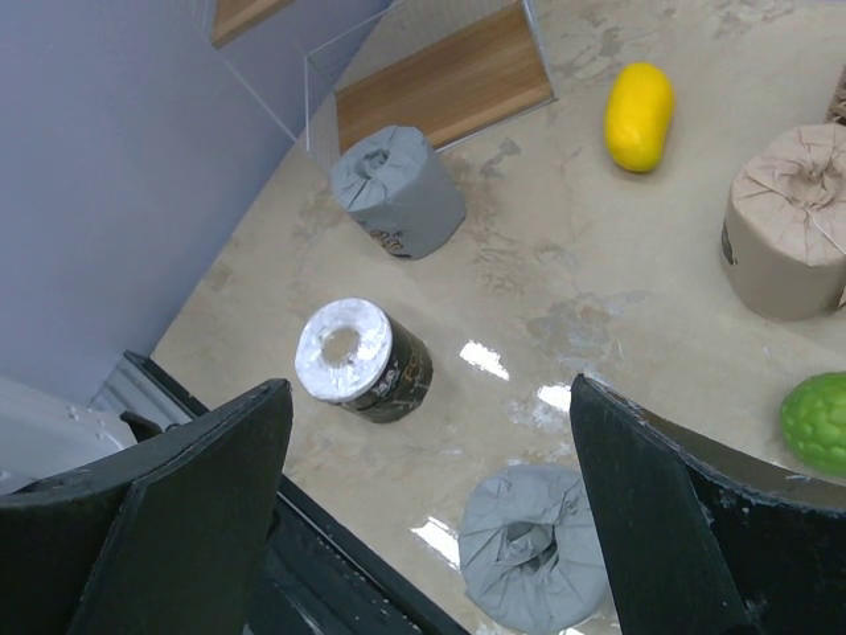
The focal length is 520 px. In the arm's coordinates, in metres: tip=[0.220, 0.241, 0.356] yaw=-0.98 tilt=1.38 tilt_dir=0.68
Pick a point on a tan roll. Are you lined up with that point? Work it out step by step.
Tan roll: at (785, 217)
Where the gripper would land if lowered vertically: (603, 523)
Error right in the image ~ 0.163 m
Error up in the image ~ 0.173 m
Image right, in the arm's axes = (cos(yaw), sin(yaw)) = (cos(-0.98), sin(-0.98)) = (0.557, -0.830)
Image up, in the arm's axes = (-sin(yaw), cos(yaw)) = (0.830, 0.557)
Move = error right * image right + error up * image up = 0.163 * (0.557, -0.830) + 0.173 * (0.830, 0.557) = (0.234, -0.039) m
Goal = tip + move = (0.220, 0.241) + (0.234, -0.039) = (0.454, 0.202) m
Distance to move = sqrt(0.234**2 + (-0.039)**2) = 0.237 m
Lined up (within 0.02 m)? 0.237 >= 0.02, so no
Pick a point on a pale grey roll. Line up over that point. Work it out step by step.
Pale grey roll: at (391, 181)
Where the gripper would land if lowered vertically: (603, 523)
Error right in the image ~ -0.138 m
Error up in the image ~ 0.306 m
Image right, in the arm's axes = (cos(yaw), sin(yaw)) = (cos(-0.98), sin(-0.98)) = (0.557, -0.830)
Image up, in the arm's axes = (-sin(yaw), cos(yaw)) = (0.830, 0.557)
Move = error right * image right + error up * image up = -0.138 * (0.557, -0.830) + 0.306 * (0.830, 0.557) = (0.177, 0.285) m
Goal = tip + move = (0.220, 0.241) + (0.177, 0.285) = (0.397, 0.526) m
Distance to move = sqrt(0.177**2 + 0.285**2) = 0.335 m
Lined up already (within 0.02 m)? 0.335 >= 0.02, so no
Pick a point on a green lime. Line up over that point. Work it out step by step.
Green lime: at (814, 404)
Where the gripper would land if lowered vertically: (603, 523)
Error right in the image ~ 0.157 m
Error up in the image ~ 0.061 m
Image right, in the arm's axes = (cos(yaw), sin(yaw)) = (cos(-0.98), sin(-0.98)) = (0.557, -0.830)
Image up, in the arm's axes = (-sin(yaw), cos(yaw)) = (0.830, 0.557)
Move = error right * image right + error up * image up = 0.157 * (0.557, -0.830) + 0.061 * (0.830, 0.557) = (0.138, -0.096) m
Goal = tip + move = (0.220, 0.241) + (0.138, -0.096) = (0.358, 0.145) m
Distance to move = sqrt(0.138**2 + (-0.096)**2) = 0.168 m
Lined up already (within 0.02 m)? 0.168 >= 0.02, so no
